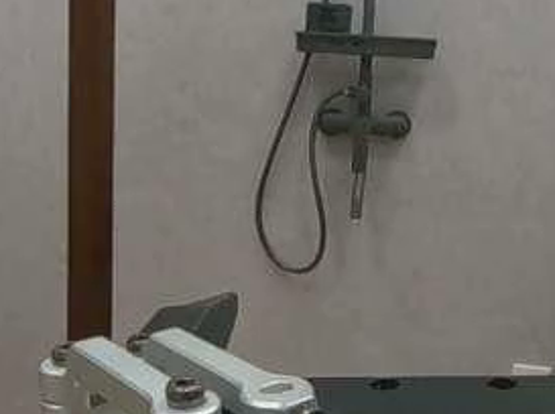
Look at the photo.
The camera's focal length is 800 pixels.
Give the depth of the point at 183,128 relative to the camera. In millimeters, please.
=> 1741mm.
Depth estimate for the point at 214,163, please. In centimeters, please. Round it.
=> 175cm.
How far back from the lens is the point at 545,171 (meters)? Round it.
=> 1.64m.
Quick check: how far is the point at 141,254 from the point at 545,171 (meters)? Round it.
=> 0.89m.
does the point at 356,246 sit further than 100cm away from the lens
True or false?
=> True.
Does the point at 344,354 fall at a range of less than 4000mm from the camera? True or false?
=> True.
